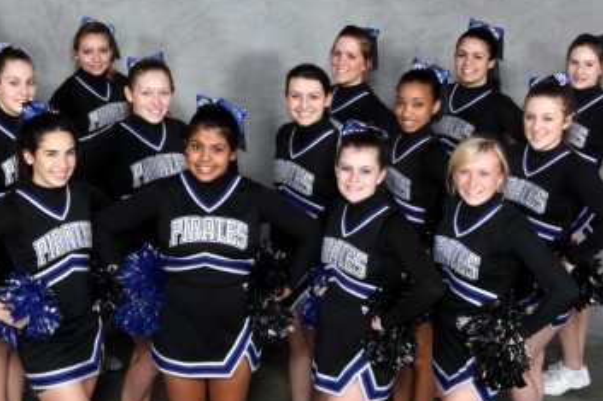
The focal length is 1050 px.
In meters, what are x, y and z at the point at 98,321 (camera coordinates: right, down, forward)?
(-0.68, 0.40, 3.46)

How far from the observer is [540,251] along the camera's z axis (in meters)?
3.34

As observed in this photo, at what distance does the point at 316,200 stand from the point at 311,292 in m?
0.59

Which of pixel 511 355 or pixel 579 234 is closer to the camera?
pixel 511 355

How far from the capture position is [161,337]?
345 centimetres

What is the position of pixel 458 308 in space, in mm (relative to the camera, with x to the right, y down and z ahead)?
(504, 348, 3445)

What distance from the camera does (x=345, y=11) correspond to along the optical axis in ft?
17.4

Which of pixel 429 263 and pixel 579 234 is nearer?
pixel 429 263

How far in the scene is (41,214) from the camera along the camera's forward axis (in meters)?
3.33

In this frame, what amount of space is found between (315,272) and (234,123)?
57 cm

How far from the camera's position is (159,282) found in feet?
11.2

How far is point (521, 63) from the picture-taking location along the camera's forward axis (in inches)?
209

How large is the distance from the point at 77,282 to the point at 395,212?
3.45 feet

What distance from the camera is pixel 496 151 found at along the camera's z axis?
3369 mm

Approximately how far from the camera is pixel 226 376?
3432 mm

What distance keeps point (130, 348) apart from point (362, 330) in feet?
6.93

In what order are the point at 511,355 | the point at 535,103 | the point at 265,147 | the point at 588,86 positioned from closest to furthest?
1. the point at 511,355
2. the point at 535,103
3. the point at 588,86
4. the point at 265,147

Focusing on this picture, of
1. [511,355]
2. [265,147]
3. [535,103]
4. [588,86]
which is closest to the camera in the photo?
[511,355]

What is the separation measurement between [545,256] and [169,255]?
1188 mm

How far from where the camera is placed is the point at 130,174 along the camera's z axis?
4.16 metres

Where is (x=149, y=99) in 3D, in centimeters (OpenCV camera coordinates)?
(-58, -39, 402)

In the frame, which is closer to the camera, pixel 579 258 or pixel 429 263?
pixel 429 263

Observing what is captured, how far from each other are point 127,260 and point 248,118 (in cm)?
217
